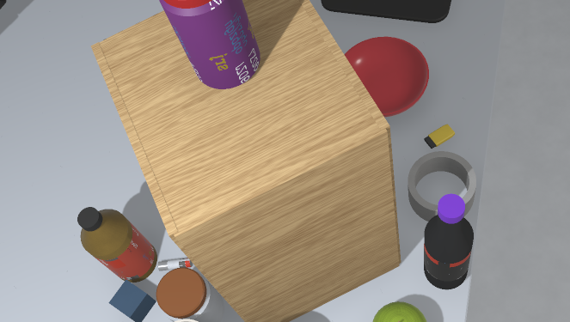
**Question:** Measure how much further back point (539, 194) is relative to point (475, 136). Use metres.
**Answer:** 0.726 m

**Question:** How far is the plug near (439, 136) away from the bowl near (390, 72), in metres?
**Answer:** 0.142 m

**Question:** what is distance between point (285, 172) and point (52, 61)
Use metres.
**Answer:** 0.790 m

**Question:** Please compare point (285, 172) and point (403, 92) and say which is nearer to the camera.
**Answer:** point (285, 172)

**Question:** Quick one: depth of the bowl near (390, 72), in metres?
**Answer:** 1.177 m

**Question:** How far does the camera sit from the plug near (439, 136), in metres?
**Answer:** 1.107 m

